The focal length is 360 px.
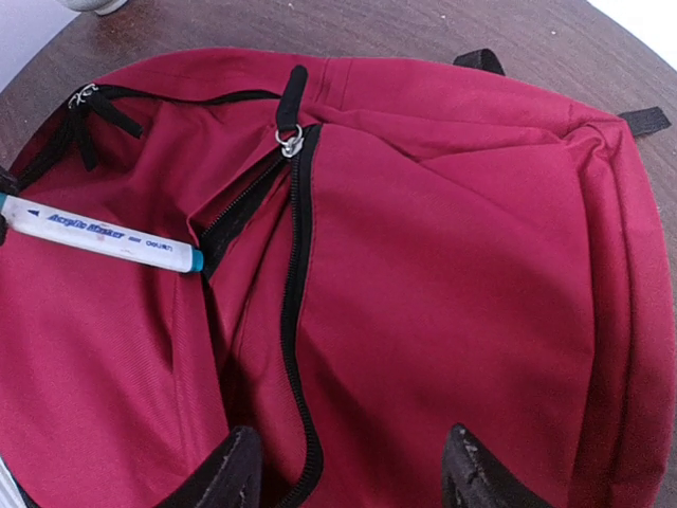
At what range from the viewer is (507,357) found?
139mm

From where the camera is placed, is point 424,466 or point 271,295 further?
point 271,295

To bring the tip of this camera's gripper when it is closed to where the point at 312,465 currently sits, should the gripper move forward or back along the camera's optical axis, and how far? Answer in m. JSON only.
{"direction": "forward", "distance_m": 0.032}

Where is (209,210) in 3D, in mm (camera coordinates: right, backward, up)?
(-65, -166, 20)

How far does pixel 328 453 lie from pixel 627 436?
6.02 inches

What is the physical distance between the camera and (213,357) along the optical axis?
0.143m

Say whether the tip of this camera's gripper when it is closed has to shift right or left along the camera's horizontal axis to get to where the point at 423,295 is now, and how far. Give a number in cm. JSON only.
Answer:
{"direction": "right", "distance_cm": 3.1}

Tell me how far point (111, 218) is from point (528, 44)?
0.360 metres

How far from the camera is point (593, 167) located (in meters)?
0.162

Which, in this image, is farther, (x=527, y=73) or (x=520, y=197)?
(x=527, y=73)

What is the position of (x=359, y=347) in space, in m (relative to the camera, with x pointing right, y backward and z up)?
(0.006, -0.143, -0.039)

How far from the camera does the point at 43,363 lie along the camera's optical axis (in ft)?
0.428

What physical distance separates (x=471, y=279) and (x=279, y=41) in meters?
0.248

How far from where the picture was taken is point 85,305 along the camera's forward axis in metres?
0.140

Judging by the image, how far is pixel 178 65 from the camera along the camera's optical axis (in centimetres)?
20.6

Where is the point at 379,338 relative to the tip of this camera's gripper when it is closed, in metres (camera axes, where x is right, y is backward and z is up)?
(0.013, -0.051, 0.020)

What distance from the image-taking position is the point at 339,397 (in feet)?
0.455

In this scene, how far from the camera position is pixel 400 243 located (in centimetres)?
14.8

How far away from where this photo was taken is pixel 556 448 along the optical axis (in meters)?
0.132

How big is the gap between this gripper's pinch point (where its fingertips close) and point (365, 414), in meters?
0.046

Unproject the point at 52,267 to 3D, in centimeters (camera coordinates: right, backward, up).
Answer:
(-15.2, -14.4, -0.8)

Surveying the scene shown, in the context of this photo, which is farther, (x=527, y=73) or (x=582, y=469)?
(x=527, y=73)

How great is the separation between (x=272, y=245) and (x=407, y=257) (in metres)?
0.063

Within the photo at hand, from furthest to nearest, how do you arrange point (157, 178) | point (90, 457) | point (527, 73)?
point (527, 73)
point (157, 178)
point (90, 457)

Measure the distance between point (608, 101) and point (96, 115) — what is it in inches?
16.28

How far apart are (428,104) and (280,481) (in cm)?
22.6

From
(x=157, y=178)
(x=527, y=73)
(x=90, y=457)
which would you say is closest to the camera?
(x=90, y=457)
